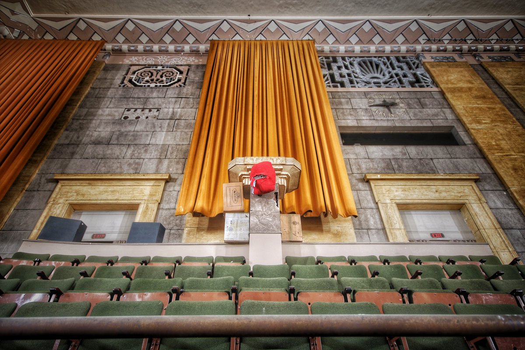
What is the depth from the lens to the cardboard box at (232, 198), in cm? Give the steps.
Edge pixels: (233, 182), (233, 212)
Physical size across the view ≈ 34.4 cm
Size in pixels = 212 - 182 = 30 px
Focal length ≈ 280 px
Depth = focal length · physical size / size in pixels = 280 · 34.4 / 30 = 321.1 cm
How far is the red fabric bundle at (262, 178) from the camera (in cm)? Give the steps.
Edge pixels: (262, 161), (262, 195)
Physical size across the view ≈ 33.8 cm
Size in pixels = 195 - 161 = 34 px
Depth = focal length · physical size / size in pixels = 280 · 33.8 / 34 = 278.4 cm
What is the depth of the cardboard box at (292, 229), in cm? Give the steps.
Edge pixels: (291, 214), (291, 241)
Physical size across the view ≈ 33.1 cm
Size in pixels = 241 - 214 = 27 px
Depth = focal length · physical size / size in pixels = 280 · 33.1 / 27 = 343.3 cm
